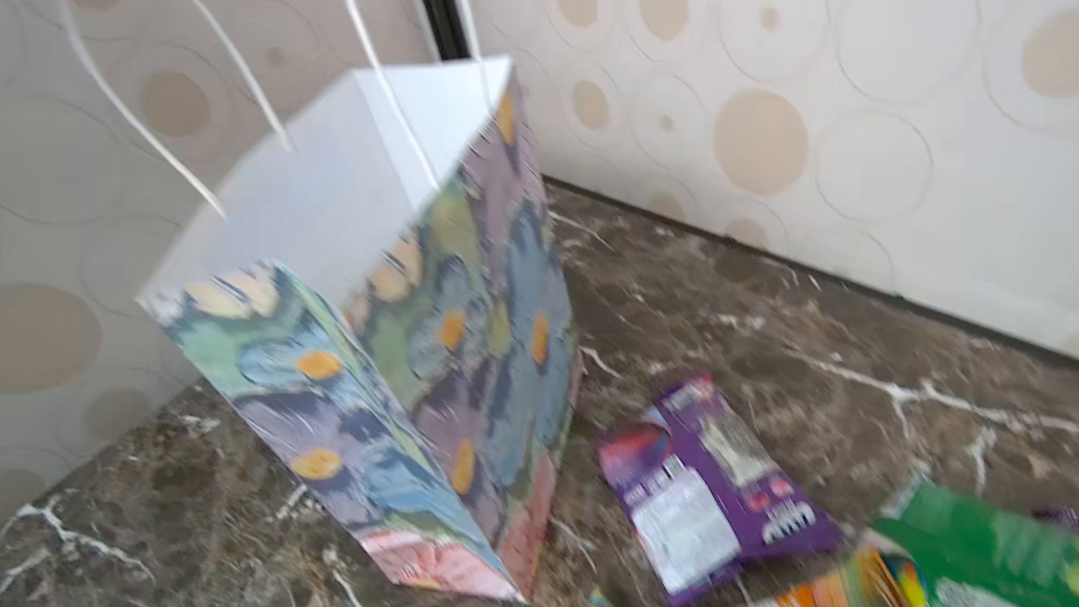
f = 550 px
- To tow the purple snack packet at column 716, row 507 further from the centre of the photo, which side of it should the rope be tied to, right or left?
- right
- After a horizontal flip of this frame, like a selfie preview, where would the purple snack packet at column 716, row 507 appear: right or left?
- left
- Does the part of the bag at column 358, row 290 fall inside the left half of the frame?
- yes
